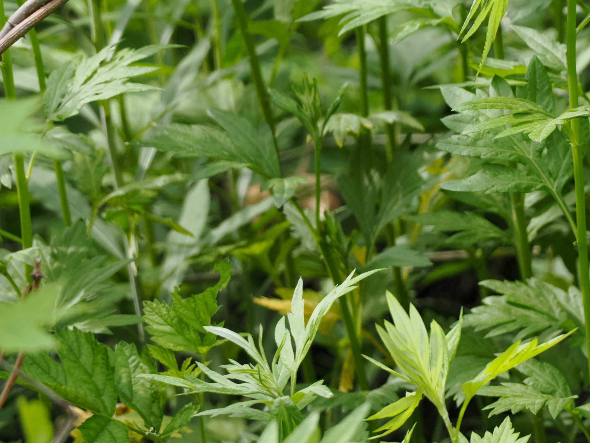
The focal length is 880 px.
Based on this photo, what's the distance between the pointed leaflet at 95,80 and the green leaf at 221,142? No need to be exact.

About 8 centimeters

